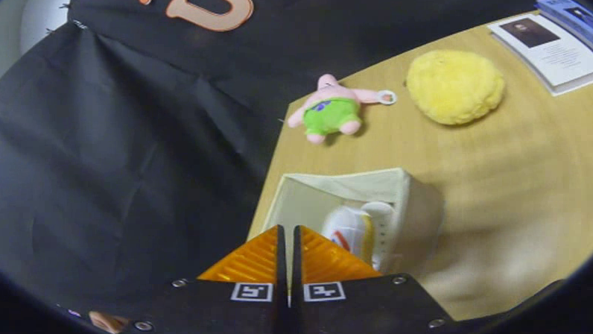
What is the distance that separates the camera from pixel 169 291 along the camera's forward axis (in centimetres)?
6.7

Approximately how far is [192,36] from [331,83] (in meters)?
0.512

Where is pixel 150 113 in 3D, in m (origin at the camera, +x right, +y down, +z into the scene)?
(-0.568, -0.225, 0.804)

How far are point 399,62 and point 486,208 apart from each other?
448 mm

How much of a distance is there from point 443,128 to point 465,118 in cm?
7.3

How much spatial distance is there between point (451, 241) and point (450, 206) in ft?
0.188

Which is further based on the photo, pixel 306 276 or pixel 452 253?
pixel 452 253

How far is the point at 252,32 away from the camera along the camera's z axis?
62.5cm

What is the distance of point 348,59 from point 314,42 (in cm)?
12.4

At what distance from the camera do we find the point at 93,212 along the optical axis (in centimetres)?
60.7

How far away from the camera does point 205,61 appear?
0.776 meters

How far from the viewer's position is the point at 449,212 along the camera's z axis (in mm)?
293

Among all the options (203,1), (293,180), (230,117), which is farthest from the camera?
(230,117)

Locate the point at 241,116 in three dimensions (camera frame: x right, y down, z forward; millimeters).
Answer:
(-242, -252, 1035)

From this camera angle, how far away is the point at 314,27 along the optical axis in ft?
1.897

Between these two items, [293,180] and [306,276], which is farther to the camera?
[293,180]

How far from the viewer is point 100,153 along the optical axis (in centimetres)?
65.4

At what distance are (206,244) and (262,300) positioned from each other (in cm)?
96.6

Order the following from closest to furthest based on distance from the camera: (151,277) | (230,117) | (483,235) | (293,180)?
(483,235)
(293,180)
(151,277)
(230,117)

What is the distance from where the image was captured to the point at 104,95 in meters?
0.658

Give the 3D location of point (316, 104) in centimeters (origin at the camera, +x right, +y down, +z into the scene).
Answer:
(4.5, -15.3, 50.4)

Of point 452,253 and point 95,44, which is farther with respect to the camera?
point 95,44

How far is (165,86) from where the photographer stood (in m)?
0.835
